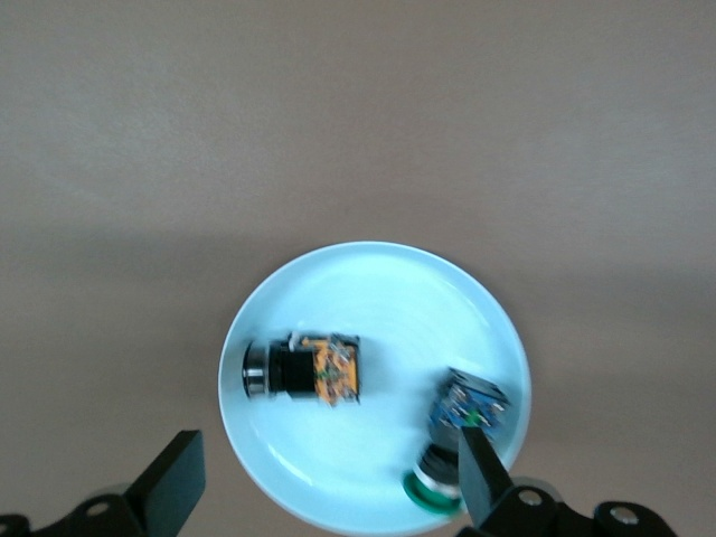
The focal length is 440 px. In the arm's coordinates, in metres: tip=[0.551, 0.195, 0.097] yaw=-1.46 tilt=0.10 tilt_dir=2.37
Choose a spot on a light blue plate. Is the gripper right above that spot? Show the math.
Light blue plate: at (331, 464)
Spot straight below the gripper: (354, 362)
Error right in the image ~ -0.019 m
Error up in the image ~ -0.079 m
Image right, in the arm's axes = (cos(yaw), sin(yaw)) = (cos(-1.46), sin(-1.46)) = (0.111, -0.994)
Image up, in the arm's axes = (-sin(yaw), cos(yaw)) = (0.994, 0.111)
Move = error right * image right + error up * image up = -0.019 * (0.111, -0.994) + (-0.079) * (0.994, 0.111) = (-0.081, 0.010) m
New position = tip + move = (0.551, 0.195) + (-0.081, 0.010) = (0.470, 0.205) m
Distance to move = sqrt((-0.081)**2 + 0.010**2) = 0.082 m
Lined up (within 0.02 m)? 0.082 >= 0.02, so no
